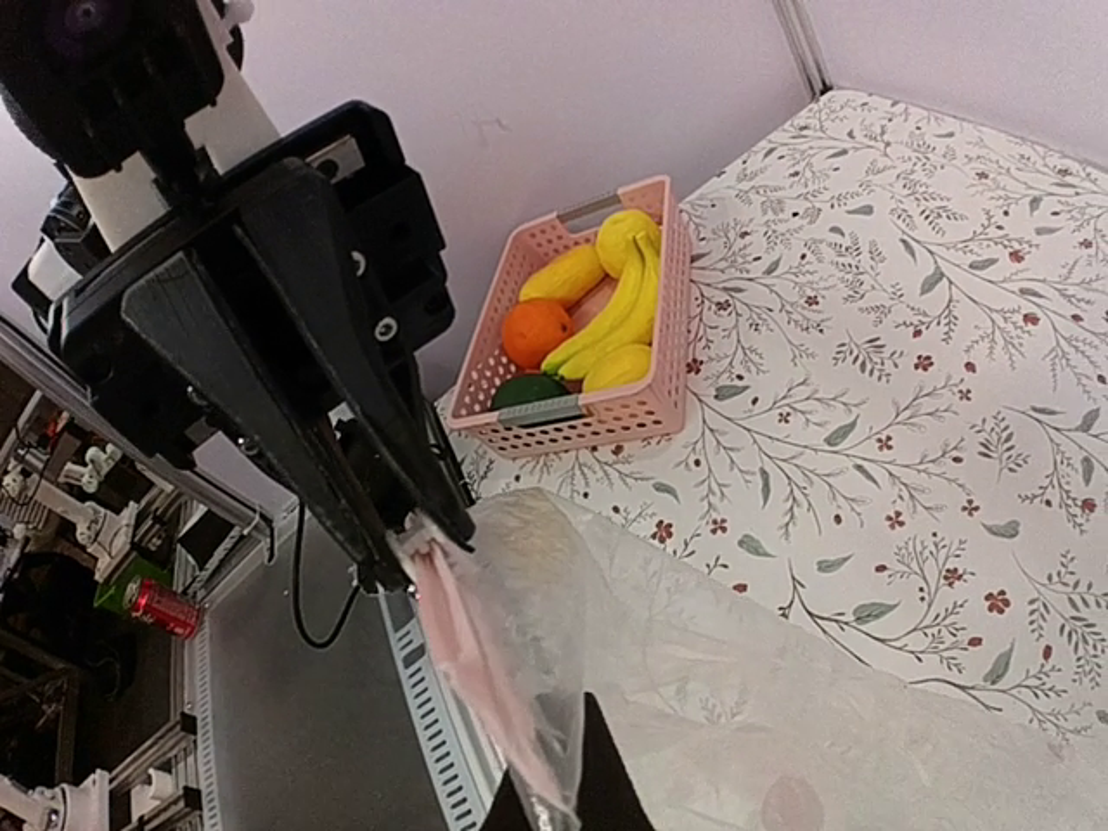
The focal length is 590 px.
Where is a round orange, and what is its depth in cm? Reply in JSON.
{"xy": [537, 328], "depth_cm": 58.8}
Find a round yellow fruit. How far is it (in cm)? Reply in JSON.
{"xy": [620, 225], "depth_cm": 59.6}
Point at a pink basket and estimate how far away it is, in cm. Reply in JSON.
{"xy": [648, 407], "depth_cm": 46.7}
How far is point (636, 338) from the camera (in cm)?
54.5
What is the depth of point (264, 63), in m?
0.479
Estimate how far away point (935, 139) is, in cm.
52.2
